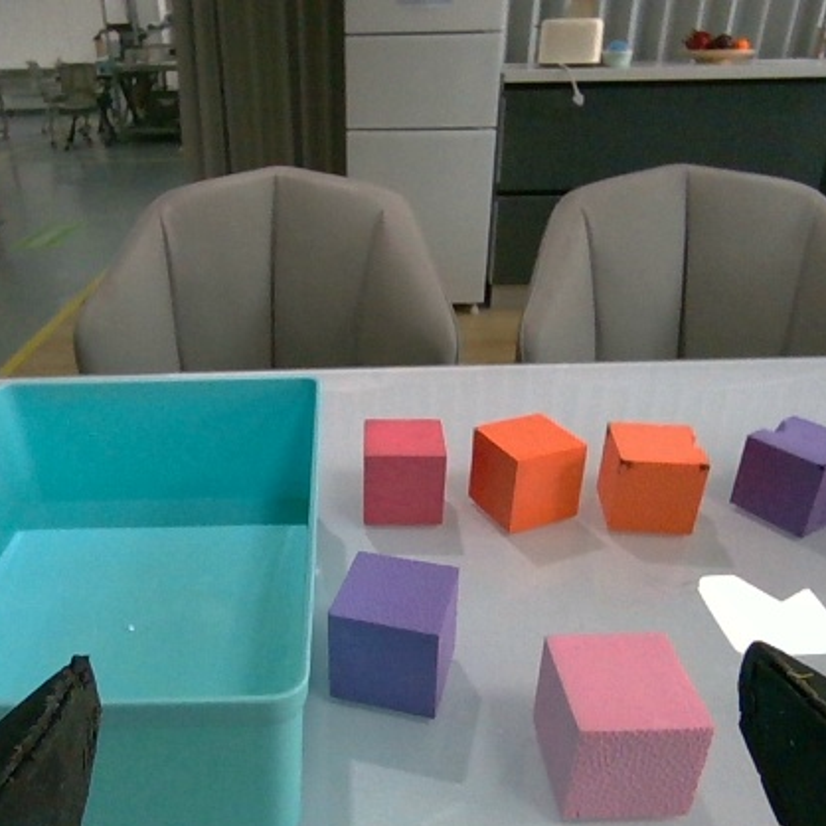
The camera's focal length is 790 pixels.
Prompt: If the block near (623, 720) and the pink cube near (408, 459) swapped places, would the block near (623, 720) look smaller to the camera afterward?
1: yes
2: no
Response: 1

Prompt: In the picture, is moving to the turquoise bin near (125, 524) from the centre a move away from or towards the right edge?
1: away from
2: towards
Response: 1

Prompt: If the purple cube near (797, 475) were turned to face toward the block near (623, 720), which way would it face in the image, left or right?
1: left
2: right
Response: 1

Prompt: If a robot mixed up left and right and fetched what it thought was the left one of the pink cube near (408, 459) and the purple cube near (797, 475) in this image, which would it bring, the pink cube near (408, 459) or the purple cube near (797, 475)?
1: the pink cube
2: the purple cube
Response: 2

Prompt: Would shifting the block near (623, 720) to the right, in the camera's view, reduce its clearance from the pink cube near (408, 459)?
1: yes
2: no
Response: 2

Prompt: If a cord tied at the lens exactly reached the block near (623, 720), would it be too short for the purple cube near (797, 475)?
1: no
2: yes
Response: 2

